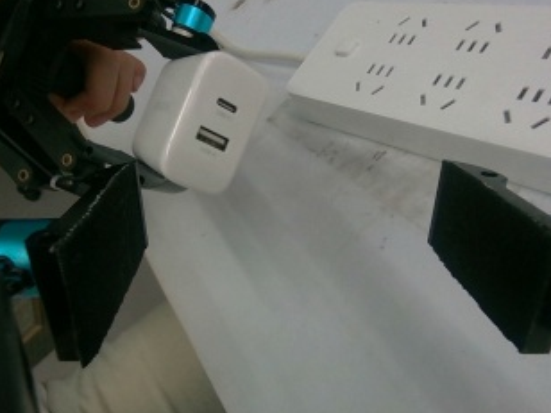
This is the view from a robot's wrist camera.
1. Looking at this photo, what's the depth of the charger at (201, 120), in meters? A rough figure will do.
0.14m
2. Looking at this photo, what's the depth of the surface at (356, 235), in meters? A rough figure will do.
0.22m
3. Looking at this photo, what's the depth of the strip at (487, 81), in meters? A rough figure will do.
0.20m
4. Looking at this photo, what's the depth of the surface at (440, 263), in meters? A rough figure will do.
0.20m
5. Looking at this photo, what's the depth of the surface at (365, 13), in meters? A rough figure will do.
0.27m
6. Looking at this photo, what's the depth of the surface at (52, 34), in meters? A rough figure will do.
0.17m
